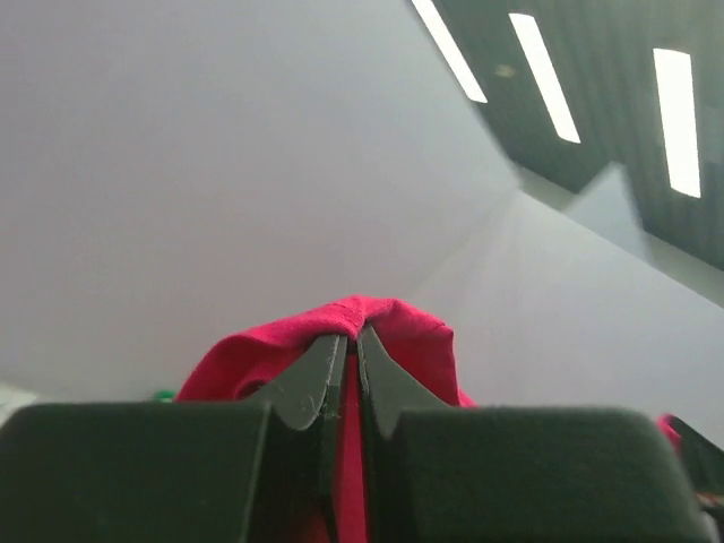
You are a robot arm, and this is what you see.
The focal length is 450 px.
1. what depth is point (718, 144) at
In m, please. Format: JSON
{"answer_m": 2.32}
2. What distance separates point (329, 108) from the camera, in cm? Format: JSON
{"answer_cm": 80}
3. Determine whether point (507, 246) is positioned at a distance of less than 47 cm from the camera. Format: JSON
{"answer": false}
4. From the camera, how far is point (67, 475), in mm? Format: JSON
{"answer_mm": 31}
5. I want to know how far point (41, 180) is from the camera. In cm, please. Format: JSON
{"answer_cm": 65}
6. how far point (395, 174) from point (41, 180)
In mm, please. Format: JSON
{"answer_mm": 634}
